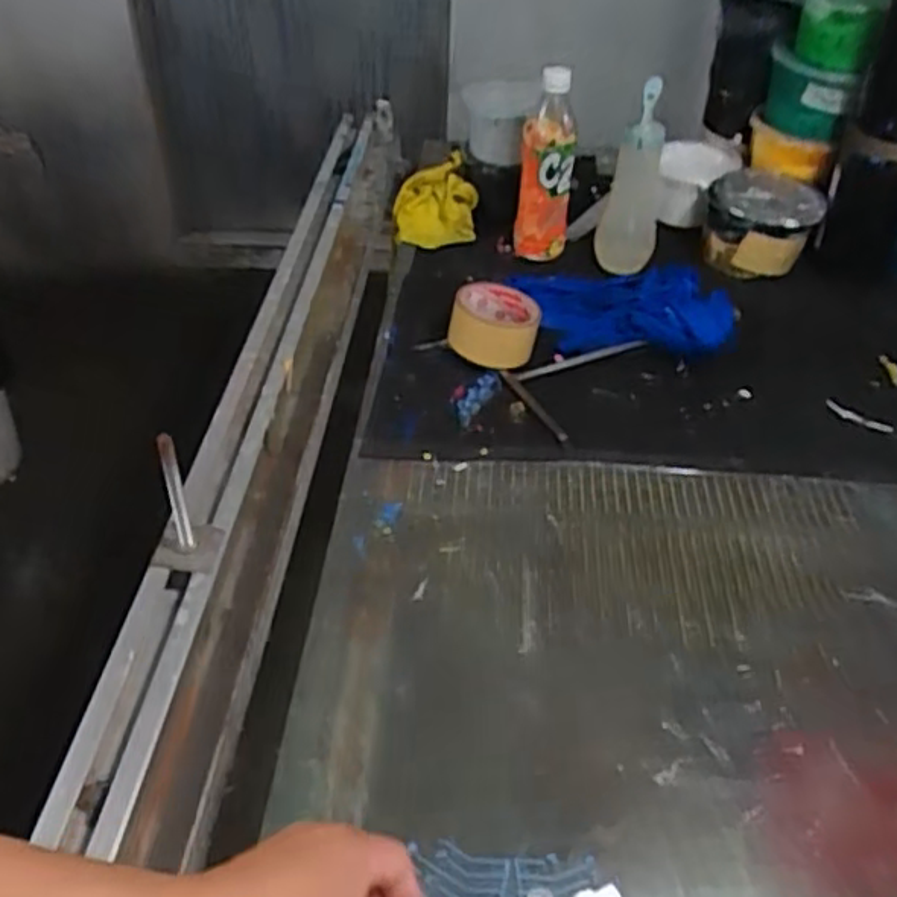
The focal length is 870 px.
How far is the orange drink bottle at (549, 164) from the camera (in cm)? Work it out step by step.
Edge pixels: (555, 65), (538, 261)
True size ≈ 22.1 cm
Size in the image = √((555 - 538)² + (261 - 65)²) = 197 px
Distance = focal length · true size / size in the image = 870 · 22.1 / 197 = 97.6 cm
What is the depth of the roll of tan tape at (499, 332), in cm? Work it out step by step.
Edge pixels: (448, 326), (539, 325)
True size ≈ 9.3 cm
Size in the image = √((539 - 448)² + (326 - 325)²) = 91 px
Distance = focal length · true size / size in the image = 870 · 9.3 / 91 = 88.9 cm
